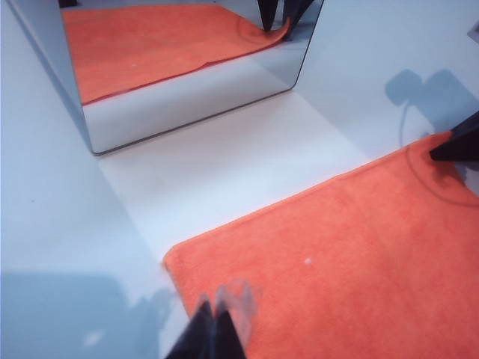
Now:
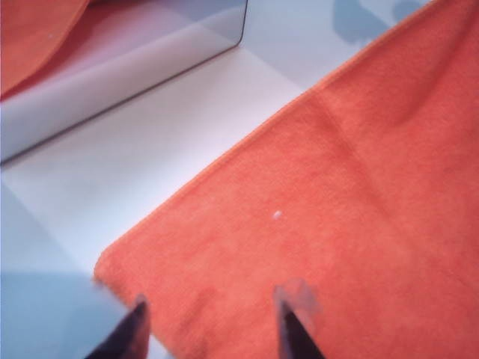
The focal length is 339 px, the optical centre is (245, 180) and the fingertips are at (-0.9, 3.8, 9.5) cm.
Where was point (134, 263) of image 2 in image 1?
[193, 262]
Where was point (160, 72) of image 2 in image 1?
[225, 103]
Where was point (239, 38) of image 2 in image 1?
[293, 83]
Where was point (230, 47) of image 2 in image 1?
[285, 90]
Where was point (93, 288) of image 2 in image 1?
[159, 271]
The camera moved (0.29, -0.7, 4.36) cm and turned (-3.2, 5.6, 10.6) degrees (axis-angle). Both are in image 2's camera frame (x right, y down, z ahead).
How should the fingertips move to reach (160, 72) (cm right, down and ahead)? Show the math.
In image 1: (225, 103)
Lens distortion: small, but the shift is too small to rely on once the turn is undone
Estimated depth ≈ 22.4 cm
Right of the camera = (x - centre x) × depth / focal length = (160 - 245) × 22.4 / 339 = -5.6 cm
Down from the camera = (y - centre y) × depth / focal length = (72 - 180) × 22.4 / 339 = -7.1 cm
Offset = (right, down, depth) - fingertips = (-5.6, -7.1, 22.4) - (-0.9, 3.8, 9.5) = (-4.7, -10.9, 12.9) cm
Between the fingers? no
